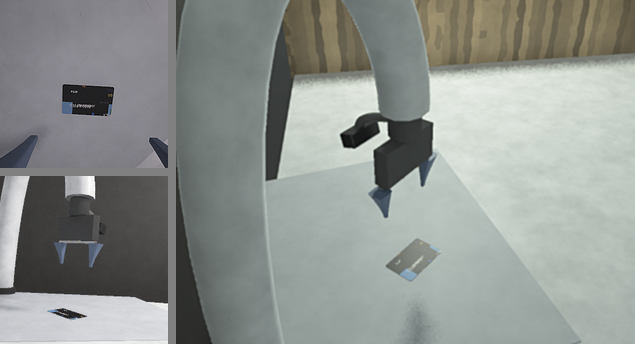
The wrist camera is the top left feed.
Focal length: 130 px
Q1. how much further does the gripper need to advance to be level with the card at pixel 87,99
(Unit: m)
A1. Approximately 0.114 m.

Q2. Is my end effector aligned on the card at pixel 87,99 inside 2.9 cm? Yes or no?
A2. Yes.

